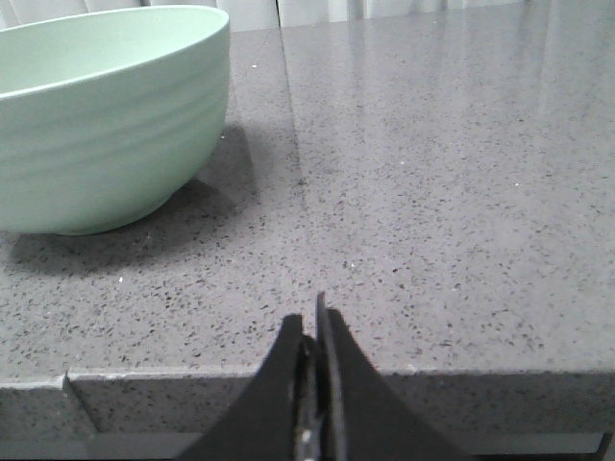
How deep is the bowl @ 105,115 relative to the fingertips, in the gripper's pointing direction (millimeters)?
About 102 mm, forward only.

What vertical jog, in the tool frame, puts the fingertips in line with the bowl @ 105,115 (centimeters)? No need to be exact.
The TCP, moving up or down in gripper coordinates to center on the bowl @ 105,115, needs to go 4 cm up.

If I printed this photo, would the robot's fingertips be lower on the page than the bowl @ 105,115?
Yes.

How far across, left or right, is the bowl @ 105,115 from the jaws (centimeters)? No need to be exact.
9 cm to the left to line up with the bowl @ 105,115.

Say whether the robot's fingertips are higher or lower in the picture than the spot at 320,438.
The robot's fingertips are higher in the picture.

